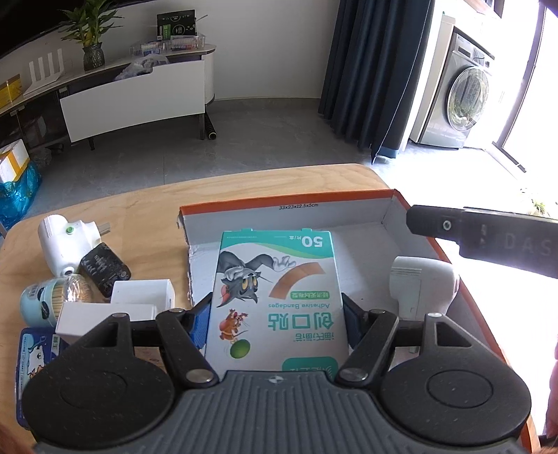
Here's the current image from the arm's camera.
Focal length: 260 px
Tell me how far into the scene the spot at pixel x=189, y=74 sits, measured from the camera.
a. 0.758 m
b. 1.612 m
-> a
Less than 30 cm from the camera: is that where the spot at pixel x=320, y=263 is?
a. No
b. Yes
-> b
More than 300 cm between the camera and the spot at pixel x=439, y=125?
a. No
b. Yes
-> a
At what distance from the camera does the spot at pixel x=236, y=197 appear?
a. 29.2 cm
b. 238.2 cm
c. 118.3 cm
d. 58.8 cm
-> a
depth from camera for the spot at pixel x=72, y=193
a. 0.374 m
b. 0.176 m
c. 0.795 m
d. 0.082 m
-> c
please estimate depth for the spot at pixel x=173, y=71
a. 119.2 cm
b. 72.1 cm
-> b
